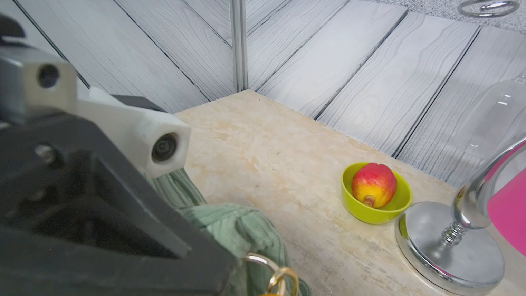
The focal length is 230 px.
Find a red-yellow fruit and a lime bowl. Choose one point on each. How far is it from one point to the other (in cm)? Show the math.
Red-yellow fruit: at (374, 181), depth ≈ 34.3 cm
Lime bowl: at (371, 215), depth ≈ 34.1 cm
Offset across the image ≈ 4.7 cm
Depth offset = 34.3 − 34.1 = 0.2 cm
Straight-line distance = √(offset across the image² + depth offset²) = √(4.7² + 0.2²) = 4.7 cm
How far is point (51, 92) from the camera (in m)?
0.07
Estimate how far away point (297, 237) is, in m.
0.33
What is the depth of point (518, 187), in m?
0.19
